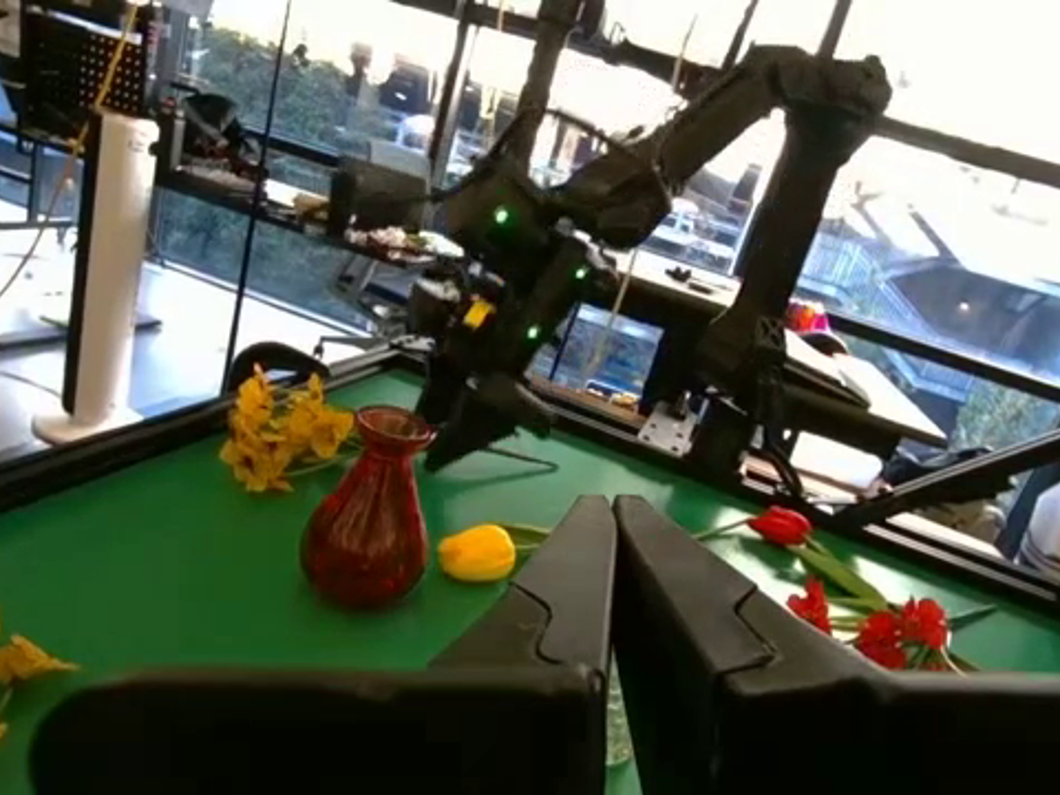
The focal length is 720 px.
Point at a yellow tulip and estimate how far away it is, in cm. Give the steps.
Pixel: (475, 550)
Edges: (439, 562), (513, 547)
Apparent size = sqrt((513 - 439)^2 + (562 - 547)^2) = 76 px
True size: about 4.5 cm
Distance = focal length * true size / apparent size = 720 * 4.5 / 76 = 42.6 cm
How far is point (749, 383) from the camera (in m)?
0.699
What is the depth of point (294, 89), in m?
3.138
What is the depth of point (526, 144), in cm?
49.7
